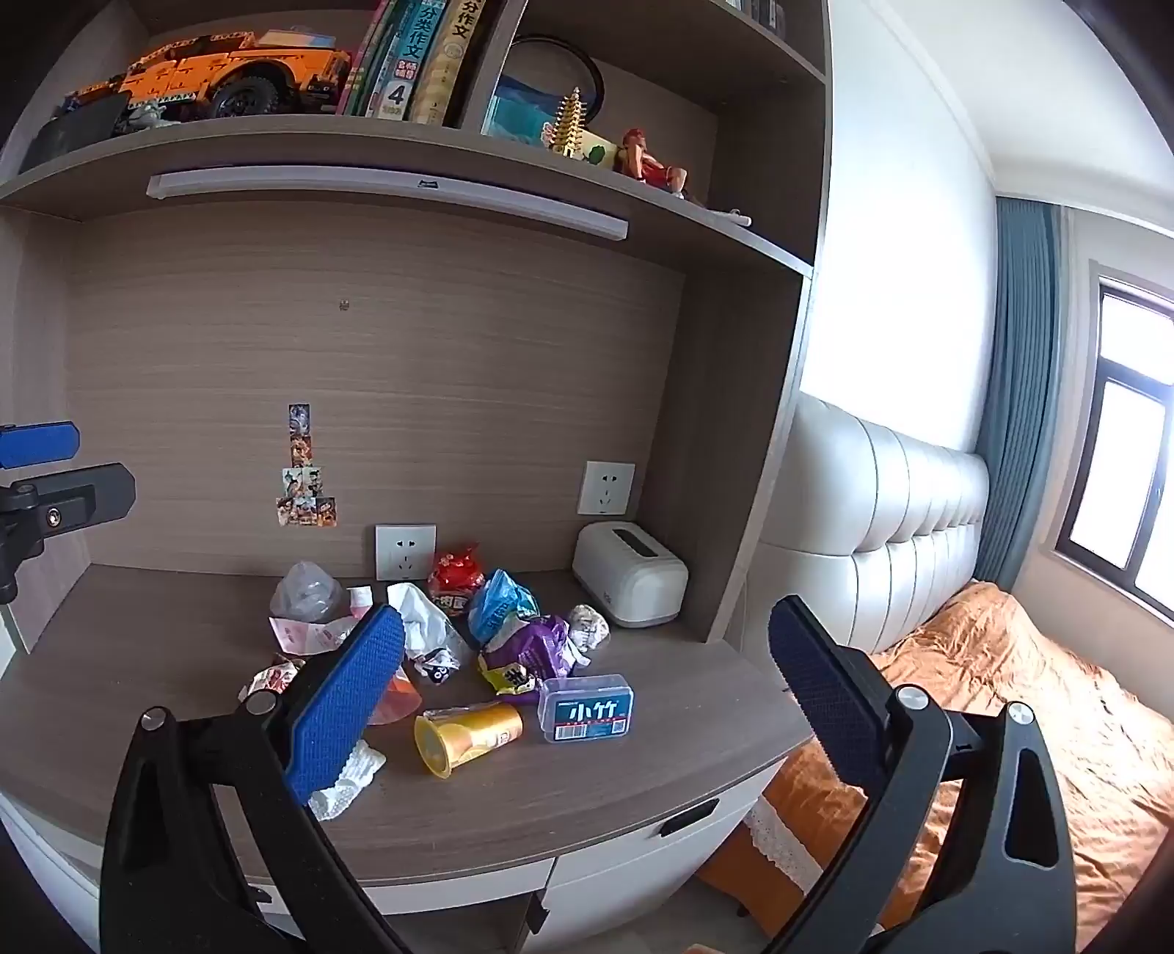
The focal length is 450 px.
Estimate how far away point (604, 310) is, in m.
0.592
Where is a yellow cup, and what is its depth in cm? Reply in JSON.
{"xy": [450, 737], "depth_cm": 30.5}
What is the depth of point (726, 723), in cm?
42.8
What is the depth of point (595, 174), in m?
0.304
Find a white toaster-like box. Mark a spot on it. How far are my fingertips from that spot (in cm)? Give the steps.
Where the fingertips would meet: pixel (589, 606), depth ~ 12.9 cm
White toaster-like box: pixel (637, 581), depth ~ 56.0 cm
Ahead = object depth - fingertip depth = 56.0 - 12.9 = 43.1 cm
Right of the fingertips ~ 6.6 cm
Down from the fingertips ~ 8.9 cm
Straight-line distance = sqrt(ahead**2 + right**2 + down**2) = sqrt(43.1**2 + 6.6**2 + 8.9**2) = 44.5 cm
